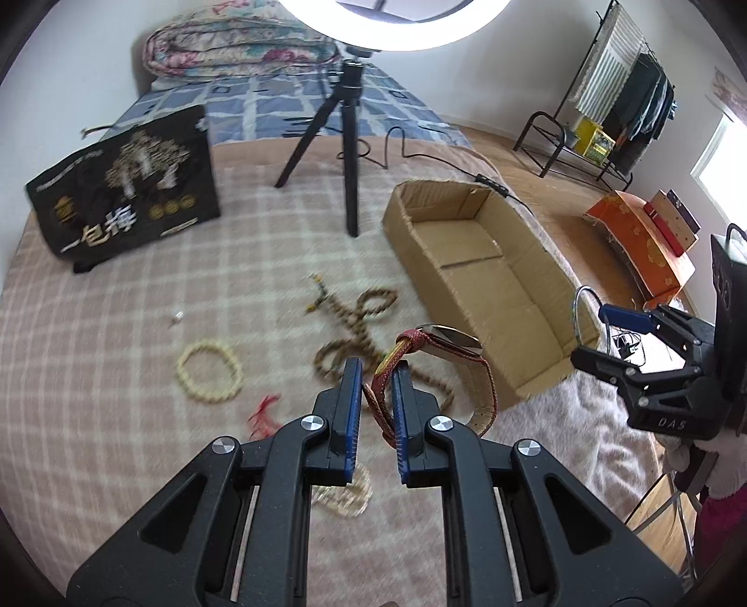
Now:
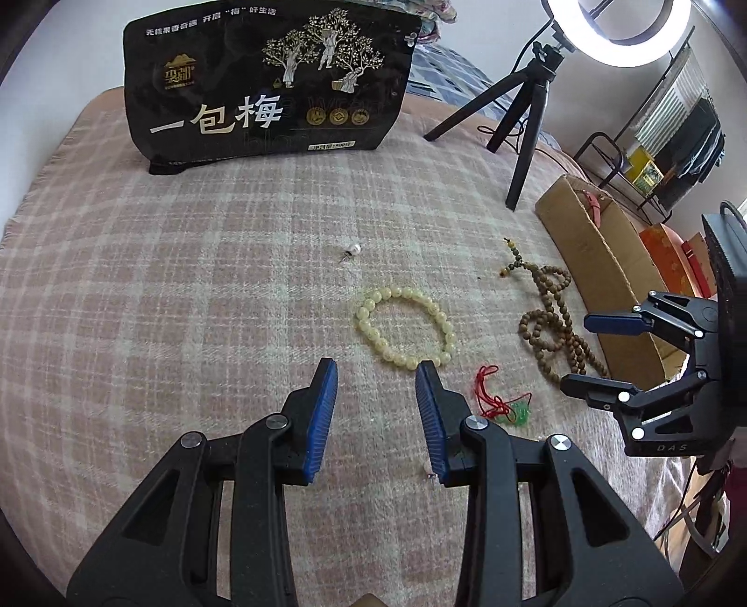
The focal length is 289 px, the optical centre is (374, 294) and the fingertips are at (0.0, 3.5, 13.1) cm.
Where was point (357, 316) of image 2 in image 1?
[175, 365]
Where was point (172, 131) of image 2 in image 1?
[73, 248]
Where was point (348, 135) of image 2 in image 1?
[187, 216]
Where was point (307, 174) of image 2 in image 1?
[160, 258]
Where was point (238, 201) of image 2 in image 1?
[118, 290]
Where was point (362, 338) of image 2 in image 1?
[178, 380]
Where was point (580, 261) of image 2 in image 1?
[416, 274]
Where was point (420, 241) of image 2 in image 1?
[230, 297]
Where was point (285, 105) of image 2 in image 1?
[135, 210]
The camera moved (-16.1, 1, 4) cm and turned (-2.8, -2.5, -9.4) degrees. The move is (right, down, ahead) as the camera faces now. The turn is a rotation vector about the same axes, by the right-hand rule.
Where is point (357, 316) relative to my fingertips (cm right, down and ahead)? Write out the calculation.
Same point in image 1: (175, 365)
Lens distortion: too large to triangulate
Depth by eye ≈ 17.2 cm
Right of the camera = (x - centre x) * depth / focal length = (357 - 374) * 17.2 / 289 = -1.0 cm
Down from the camera = (y - centre y) * depth / focal length = (316 - 294) * 17.2 / 289 = 1.3 cm
Offset = (right, down, depth) - fingertips = (-1.0, 1.3, 17.2) - (0.0, 3.5, 13.1) = (-1.0, -2.2, 4.1) cm
If I closed now, would that point be between the fingertips? no
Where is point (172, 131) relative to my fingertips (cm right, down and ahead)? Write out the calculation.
Same point in image 1: (73, 248)
Lens distortion: too large to triangulate
Depth by eye ≈ 15.6 cm
Right of the camera ≈ -15.8 cm
Down from the camera ≈ -12.7 cm
Offset = (right, down, depth) - fingertips = (-15.8, -12.7, 15.6) - (0.0, 3.5, 13.1) = (-15.8, -16.2, 2.5) cm
If I closed now, would that point be between the fingertips? no
